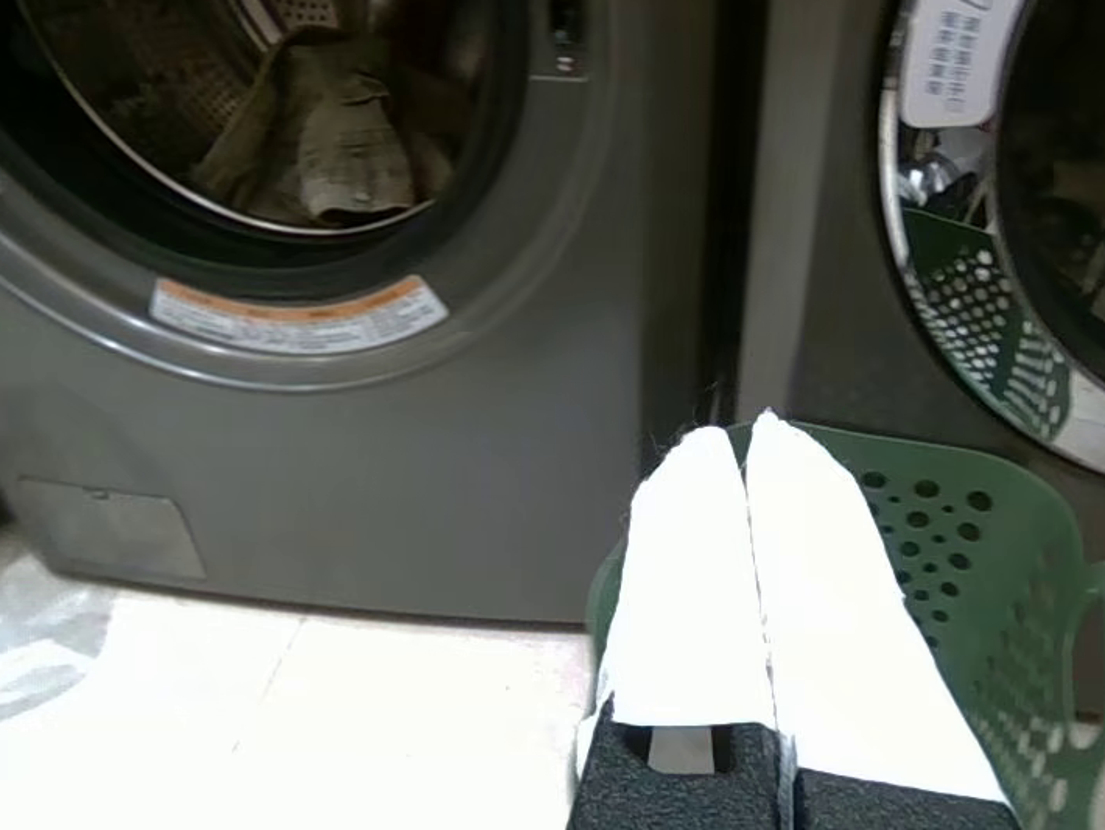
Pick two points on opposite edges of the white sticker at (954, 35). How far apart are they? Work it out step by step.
Real span ≈ 5.4 cm
Edge pixels: (910, 23), (1005, 50)
Span in pixels = √((1005 − 910)² + (50 − 23)²) = 99 px
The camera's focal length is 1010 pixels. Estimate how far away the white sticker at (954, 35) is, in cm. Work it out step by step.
Depth = focal length × real span / span in pixels = 1010 × 5.4 / 99 = 55.1 cm
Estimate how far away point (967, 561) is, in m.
0.78
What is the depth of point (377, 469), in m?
0.85
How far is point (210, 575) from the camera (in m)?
0.97
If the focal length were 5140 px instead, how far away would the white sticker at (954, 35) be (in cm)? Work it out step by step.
Depth = focal length × real span / span in pixels = 5140 × 5.4 / 99 = 280.4 cm
